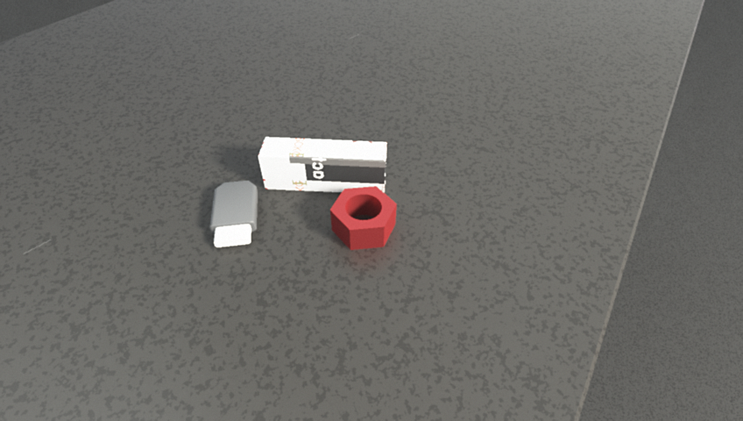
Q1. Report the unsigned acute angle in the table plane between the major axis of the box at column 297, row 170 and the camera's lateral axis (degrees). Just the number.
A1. 3

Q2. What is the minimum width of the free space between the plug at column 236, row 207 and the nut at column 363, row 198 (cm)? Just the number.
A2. 4.3

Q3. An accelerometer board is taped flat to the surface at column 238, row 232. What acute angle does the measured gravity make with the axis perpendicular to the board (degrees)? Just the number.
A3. 0

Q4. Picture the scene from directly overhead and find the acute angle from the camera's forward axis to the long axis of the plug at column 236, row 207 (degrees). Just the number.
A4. 9

